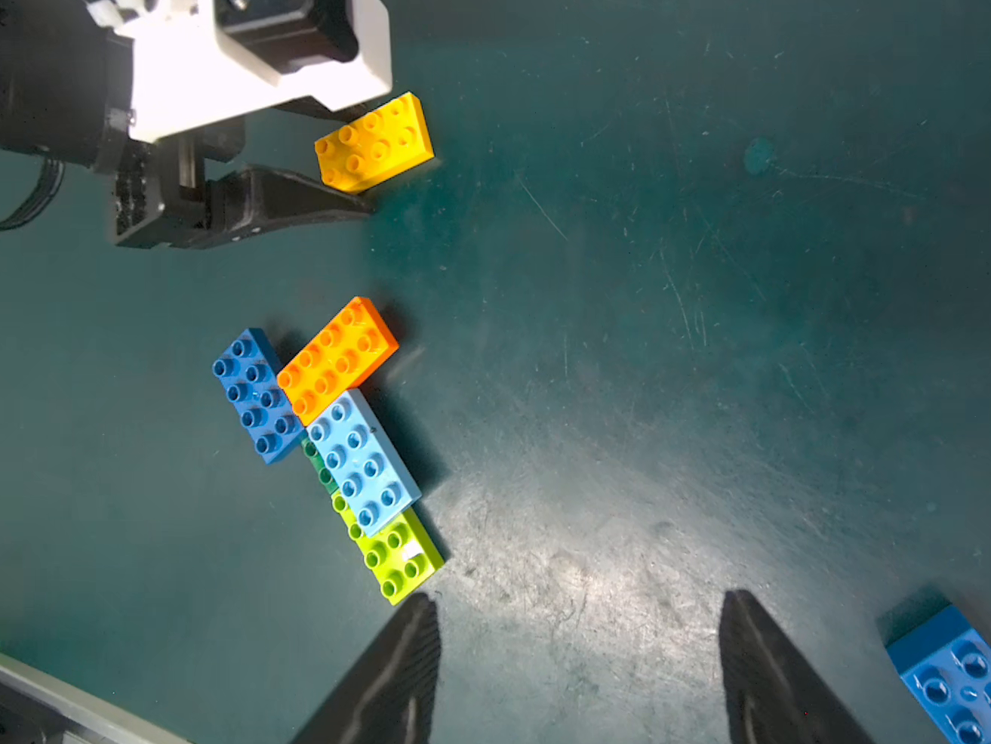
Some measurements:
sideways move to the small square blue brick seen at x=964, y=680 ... right 0.15 metres
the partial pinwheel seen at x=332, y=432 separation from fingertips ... 0.21 metres
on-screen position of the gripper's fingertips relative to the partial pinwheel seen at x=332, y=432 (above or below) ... below
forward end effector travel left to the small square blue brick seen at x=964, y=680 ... 0.06 metres
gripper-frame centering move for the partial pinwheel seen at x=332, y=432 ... left 0.12 metres, then down 0.07 metres
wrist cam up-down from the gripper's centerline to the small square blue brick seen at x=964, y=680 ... down 0.10 metres
